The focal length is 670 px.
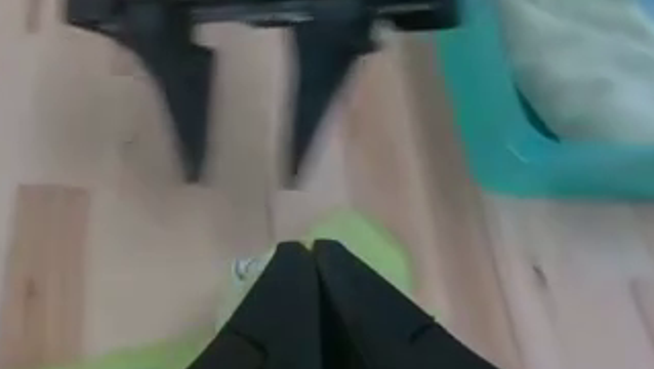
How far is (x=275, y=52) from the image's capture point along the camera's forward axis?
1.351 ft

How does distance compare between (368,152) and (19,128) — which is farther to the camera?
(368,152)

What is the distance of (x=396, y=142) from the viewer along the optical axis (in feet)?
1.321

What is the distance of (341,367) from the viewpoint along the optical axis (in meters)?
0.078

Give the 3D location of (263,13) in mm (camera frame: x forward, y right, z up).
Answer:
(293, -29, 76)

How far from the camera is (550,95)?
0.416 metres

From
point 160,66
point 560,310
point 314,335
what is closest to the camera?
point 314,335

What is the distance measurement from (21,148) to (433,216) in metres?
0.227

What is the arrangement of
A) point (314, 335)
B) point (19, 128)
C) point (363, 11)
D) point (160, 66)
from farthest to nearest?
point (19, 128) → point (160, 66) → point (363, 11) → point (314, 335)

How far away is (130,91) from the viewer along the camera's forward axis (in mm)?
367

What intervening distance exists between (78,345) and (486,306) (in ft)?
0.678

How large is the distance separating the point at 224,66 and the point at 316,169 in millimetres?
85

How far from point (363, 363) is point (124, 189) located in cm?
28.8

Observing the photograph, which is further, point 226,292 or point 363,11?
point 226,292

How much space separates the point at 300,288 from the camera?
0.087 m

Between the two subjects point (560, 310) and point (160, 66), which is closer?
point (160, 66)

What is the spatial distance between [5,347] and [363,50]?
0.677 feet

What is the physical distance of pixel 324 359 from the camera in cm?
8.2

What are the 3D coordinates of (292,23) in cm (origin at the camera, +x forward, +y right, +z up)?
(28.7, -1.6, 7.0)

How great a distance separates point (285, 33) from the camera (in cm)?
42.0

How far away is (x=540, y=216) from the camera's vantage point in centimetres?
40.4

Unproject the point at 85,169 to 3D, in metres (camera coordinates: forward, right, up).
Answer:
(0.336, -0.127, 0.008)
